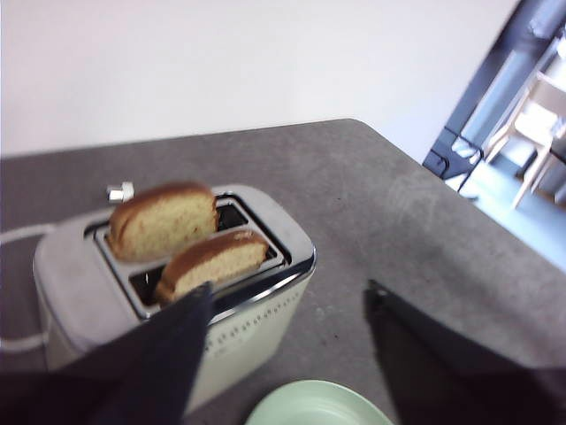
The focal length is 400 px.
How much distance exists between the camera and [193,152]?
0.83 metres

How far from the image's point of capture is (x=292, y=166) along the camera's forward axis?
0.91 m

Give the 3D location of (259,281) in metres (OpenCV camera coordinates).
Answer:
(-0.028, 0.064, 0.378)

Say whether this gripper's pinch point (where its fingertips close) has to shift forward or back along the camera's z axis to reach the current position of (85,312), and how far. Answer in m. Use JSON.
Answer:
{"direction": "forward", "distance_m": 0.175}

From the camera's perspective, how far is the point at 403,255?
775 millimetres

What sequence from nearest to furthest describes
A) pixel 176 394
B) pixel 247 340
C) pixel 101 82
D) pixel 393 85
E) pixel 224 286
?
pixel 176 394, pixel 224 286, pixel 247 340, pixel 101 82, pixel 393 85

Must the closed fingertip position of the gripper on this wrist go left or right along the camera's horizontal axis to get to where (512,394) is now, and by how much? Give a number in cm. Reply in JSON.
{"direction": "right", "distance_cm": 3.4}

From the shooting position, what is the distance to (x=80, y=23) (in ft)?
1.97

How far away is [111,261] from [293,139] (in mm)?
718

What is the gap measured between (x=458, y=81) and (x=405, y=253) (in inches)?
39.61

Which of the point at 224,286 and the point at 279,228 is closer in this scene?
the point at 224,286

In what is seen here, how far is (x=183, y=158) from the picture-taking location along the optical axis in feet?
2.65

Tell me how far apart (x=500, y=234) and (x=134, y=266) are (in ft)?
2.81

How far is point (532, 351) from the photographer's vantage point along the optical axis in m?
0.68

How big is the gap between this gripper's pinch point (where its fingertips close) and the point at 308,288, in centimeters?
51.7

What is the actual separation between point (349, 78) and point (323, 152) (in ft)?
0.81

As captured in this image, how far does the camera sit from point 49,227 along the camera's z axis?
580mm

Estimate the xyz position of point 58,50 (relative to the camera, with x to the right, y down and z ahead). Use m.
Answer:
(-0.347, -0.245, 0.606)

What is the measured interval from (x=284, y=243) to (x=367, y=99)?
0.91 metres

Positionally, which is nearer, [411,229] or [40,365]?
[40,365]

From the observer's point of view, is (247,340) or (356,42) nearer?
(247,340)

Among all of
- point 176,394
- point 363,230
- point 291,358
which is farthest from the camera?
point 363,230

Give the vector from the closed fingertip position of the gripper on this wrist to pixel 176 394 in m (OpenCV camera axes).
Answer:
(-0.028, 0.018, -0.032)

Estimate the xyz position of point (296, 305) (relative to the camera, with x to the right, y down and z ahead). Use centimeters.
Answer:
(0.8, 10.4, 45.1)

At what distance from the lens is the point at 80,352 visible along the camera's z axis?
0.959 feet

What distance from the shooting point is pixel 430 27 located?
1.16m

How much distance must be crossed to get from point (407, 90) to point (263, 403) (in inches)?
44.80
